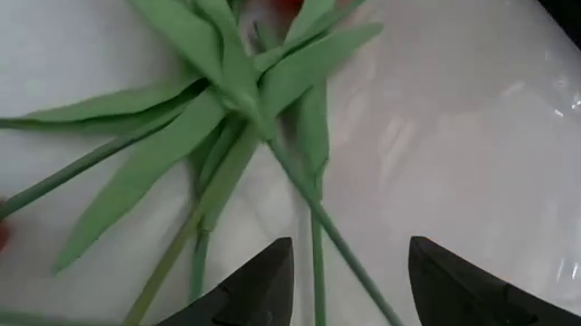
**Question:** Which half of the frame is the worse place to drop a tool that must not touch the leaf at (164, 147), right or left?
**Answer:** Left

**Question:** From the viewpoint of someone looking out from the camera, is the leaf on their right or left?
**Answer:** Left

